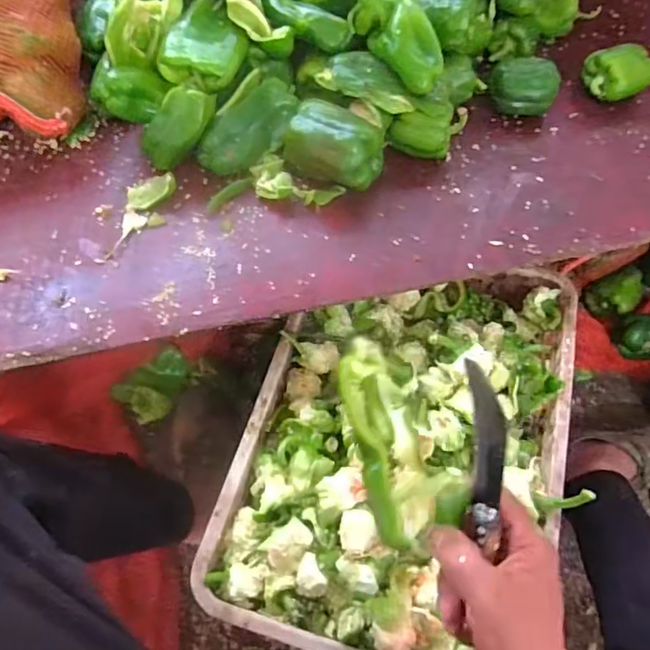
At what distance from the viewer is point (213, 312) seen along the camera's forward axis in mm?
610

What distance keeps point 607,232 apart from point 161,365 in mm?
708

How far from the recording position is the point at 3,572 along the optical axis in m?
0.404

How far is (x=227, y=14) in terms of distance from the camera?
682 millimetres

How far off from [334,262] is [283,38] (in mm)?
307

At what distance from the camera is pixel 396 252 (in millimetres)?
658

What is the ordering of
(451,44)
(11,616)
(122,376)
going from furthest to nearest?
(122,376) > (451,44) > (11,616)

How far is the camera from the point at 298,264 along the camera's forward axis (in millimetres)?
646

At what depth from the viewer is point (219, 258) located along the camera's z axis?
0.645 m

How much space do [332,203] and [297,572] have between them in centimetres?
43.4

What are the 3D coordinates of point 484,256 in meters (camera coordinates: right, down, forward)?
(0.194, -0.083, 0.657)

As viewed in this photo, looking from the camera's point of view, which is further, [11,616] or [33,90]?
[33,90]

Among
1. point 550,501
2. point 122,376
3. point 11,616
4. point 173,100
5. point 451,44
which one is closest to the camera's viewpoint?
point 11,616

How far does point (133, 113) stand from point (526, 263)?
1.710ft

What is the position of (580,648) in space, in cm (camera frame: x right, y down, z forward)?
(35.5, 45.0, 75.1)

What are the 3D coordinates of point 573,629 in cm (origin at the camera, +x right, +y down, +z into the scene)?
(35.3, 43.2, 76.6)

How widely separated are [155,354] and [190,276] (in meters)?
0.334

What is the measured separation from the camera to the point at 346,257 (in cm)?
65.4

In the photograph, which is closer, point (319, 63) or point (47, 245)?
point (47, 245)

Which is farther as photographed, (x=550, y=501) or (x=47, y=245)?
(x=47, y=245)

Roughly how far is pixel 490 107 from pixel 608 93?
0.534ft

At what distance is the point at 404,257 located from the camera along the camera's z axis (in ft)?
2.151

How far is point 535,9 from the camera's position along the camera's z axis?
0.794 metres
